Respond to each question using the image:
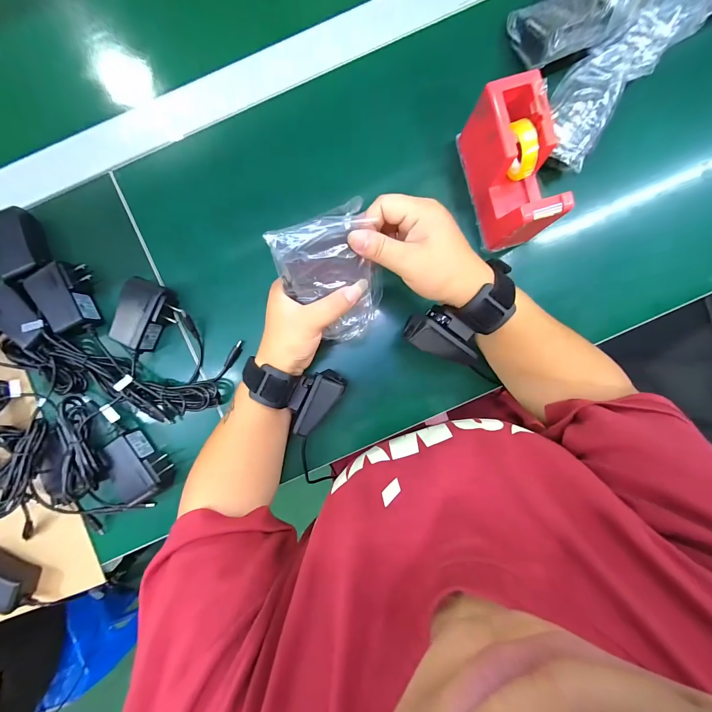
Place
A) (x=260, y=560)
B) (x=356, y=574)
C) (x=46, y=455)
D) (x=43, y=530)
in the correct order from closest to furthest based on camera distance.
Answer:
(x=356, y=574), (x=260, y=560), (x=46, y=455), (x=43, y=530)

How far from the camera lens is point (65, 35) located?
52.7cm

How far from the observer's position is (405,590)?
17.2 cm

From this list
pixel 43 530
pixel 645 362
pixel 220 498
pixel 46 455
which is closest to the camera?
pixel 220 498

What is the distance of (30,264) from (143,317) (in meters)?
0.129

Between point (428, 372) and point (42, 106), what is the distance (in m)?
0.842

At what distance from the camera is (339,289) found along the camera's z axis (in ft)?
0.848

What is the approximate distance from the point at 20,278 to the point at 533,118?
0.519 metres

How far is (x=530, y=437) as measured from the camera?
0.801ft

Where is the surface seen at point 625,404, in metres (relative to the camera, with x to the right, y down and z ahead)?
(0.211, 0.038, 0.240)

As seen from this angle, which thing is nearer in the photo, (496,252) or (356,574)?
(356,574)

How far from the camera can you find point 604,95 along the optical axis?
1.003 feet

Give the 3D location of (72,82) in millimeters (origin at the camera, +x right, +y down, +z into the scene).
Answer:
(-524, -507, 568)

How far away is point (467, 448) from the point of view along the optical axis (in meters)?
0.248

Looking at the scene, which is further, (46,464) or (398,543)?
(46,464)

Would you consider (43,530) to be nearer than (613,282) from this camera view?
Yes

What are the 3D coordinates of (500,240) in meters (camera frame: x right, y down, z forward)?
(0.147, -0.118, 0.313)

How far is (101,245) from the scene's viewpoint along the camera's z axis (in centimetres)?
36.6

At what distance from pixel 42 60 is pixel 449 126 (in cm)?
71.9

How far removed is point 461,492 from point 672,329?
1.945 ft

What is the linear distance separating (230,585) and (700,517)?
0.273m

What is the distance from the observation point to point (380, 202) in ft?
0.749

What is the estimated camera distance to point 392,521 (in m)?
0.211
